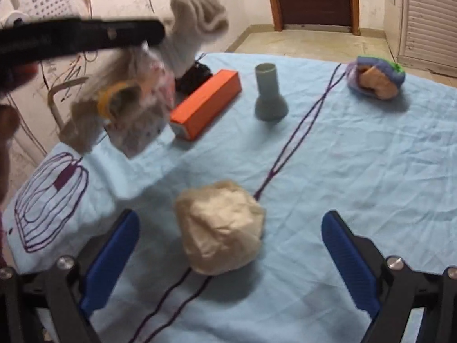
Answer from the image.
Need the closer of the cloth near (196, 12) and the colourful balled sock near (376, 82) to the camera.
The cloth

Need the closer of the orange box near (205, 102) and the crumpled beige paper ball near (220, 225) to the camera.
The crumpled beige paper ball

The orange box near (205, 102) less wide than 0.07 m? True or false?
True

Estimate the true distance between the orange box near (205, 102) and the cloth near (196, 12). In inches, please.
About 4 in

